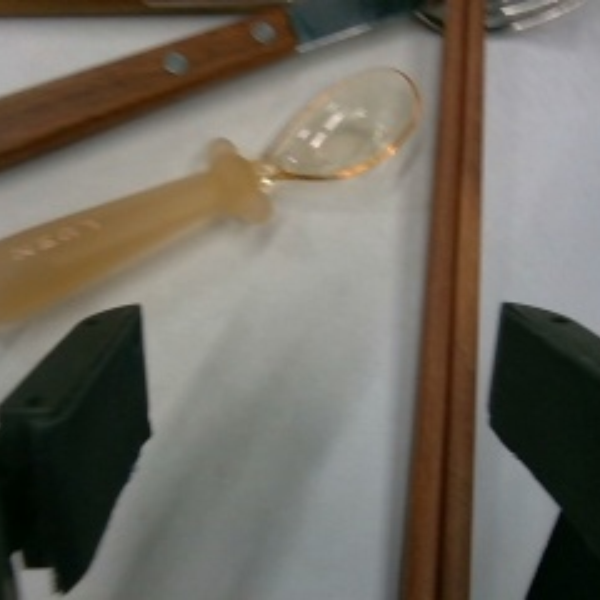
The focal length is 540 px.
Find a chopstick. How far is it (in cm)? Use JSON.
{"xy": [438, 541], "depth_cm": 13.1}
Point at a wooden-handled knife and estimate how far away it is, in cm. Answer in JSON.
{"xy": [13, 128], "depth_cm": 13.8}
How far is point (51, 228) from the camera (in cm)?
12.7
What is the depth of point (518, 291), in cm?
15.7
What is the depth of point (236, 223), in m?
0.151
